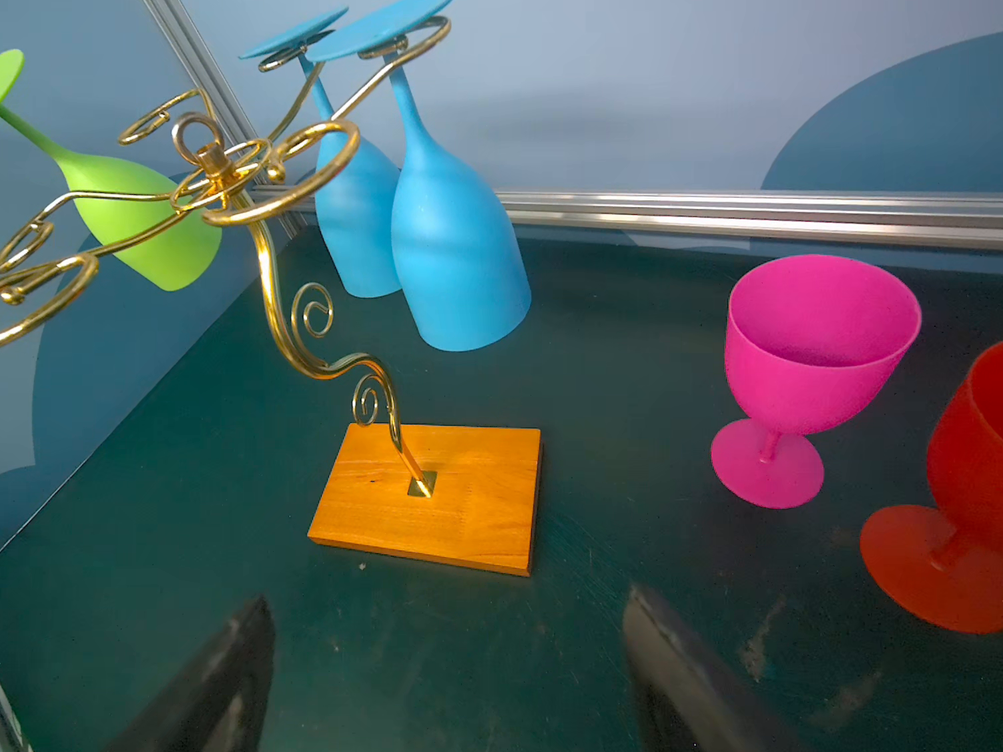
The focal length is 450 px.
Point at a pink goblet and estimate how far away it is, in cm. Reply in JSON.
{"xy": [824, 316], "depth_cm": 28.7}
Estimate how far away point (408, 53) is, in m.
0.20
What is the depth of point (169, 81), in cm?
71.2
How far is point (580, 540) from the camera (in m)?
0.37
